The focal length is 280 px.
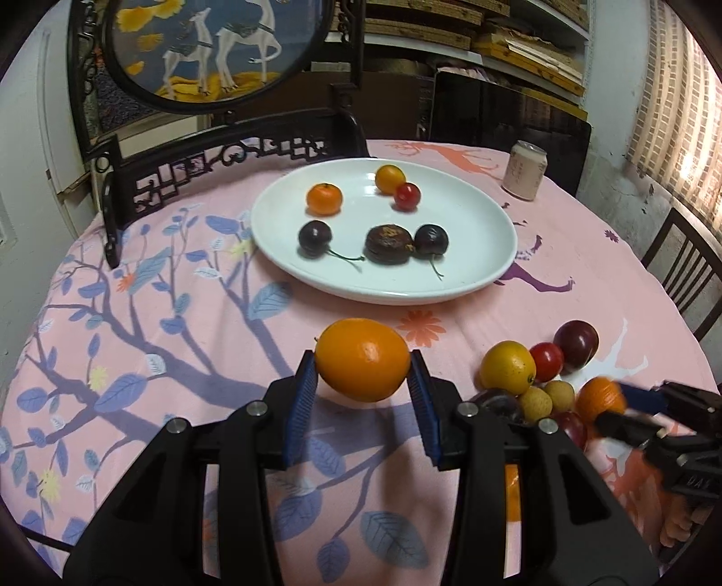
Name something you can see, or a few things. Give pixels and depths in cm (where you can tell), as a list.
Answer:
- white plate (487,275)
- smooth orange fruit (362,371): 10.3 cm
- pink tablecloth (136,360): 15.2 cm

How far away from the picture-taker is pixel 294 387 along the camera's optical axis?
92 mm

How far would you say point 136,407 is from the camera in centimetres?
12.7

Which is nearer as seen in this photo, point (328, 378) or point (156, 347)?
point (328, 378)

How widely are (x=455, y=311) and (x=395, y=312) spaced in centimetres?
4.8

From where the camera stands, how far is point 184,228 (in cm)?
26.2

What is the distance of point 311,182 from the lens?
31.3 cm

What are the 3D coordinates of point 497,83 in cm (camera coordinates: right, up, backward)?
(66.7, 99.1, -96.5)

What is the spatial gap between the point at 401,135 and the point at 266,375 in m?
1.119

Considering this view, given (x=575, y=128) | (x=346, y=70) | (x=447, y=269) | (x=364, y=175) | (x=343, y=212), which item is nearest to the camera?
(x=447, y=269)

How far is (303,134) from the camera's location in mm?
357

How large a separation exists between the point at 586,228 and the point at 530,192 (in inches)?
4.62

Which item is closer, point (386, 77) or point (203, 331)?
point (203, 331)

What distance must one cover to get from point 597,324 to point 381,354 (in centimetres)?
25.0

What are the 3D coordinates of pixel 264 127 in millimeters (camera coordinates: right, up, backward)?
(-130, 214, -315)

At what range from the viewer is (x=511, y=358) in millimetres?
142

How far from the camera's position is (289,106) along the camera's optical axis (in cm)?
87.4

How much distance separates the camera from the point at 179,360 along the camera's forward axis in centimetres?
15.8
